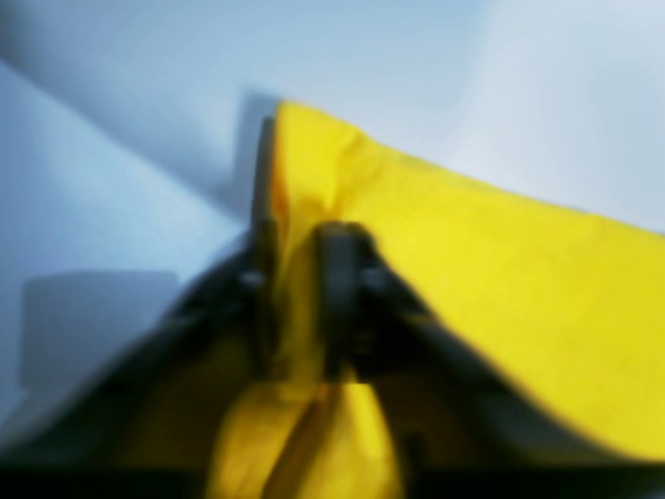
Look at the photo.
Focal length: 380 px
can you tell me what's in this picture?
a blurry close-up of a yellow piece of fabric held by a dark gripper, over a pale bluish-white surface.
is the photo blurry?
yes, it's quite blurry.
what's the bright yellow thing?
it looks like a piece of cloth.
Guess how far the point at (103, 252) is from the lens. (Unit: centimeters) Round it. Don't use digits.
twelve centimetres
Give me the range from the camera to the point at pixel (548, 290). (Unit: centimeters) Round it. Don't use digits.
thirteen centimetres
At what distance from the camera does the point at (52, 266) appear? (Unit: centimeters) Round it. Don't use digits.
twelve centimetres
